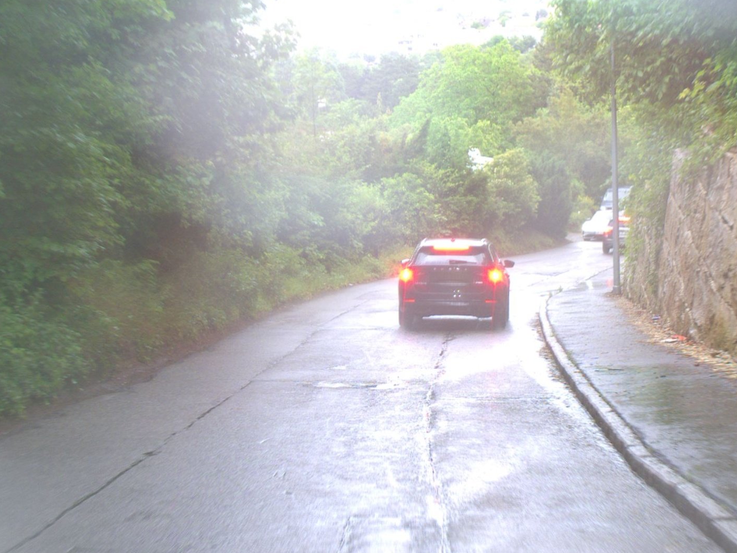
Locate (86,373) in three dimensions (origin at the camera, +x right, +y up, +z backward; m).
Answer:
(-2.70, -0.92, -17.17)

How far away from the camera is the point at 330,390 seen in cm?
1797

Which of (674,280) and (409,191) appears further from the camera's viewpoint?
(409,191)

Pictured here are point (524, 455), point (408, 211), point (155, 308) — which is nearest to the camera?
point (524, 455)

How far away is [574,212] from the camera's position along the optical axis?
7768 centimetres

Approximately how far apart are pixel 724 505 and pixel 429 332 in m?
18.6

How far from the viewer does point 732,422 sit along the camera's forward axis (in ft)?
42.8

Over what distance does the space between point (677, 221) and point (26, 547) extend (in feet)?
66.0

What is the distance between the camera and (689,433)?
42.0ft

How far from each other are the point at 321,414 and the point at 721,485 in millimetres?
5926

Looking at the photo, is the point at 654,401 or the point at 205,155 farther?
the point at 205,155

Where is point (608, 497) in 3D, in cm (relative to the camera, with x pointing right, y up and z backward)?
(145, -133, -1084)

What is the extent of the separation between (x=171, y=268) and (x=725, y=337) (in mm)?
9275

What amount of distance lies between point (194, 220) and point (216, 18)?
311cm

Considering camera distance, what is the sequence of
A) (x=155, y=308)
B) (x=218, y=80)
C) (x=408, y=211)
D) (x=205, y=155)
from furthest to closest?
(x=408, y=211)
(x=218, y=80)
(x=205, y=155)
(x=155, y=308)

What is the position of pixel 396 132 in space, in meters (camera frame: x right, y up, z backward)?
(1.00, 5.10, -63.75)

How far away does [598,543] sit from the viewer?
911cm

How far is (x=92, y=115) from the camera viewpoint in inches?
832

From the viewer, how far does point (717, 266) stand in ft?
71.1

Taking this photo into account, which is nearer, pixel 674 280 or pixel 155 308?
pixel 155 308

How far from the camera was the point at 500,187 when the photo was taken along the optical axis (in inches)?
2472

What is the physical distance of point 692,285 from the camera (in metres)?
24.5

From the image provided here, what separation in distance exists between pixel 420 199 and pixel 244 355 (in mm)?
34080
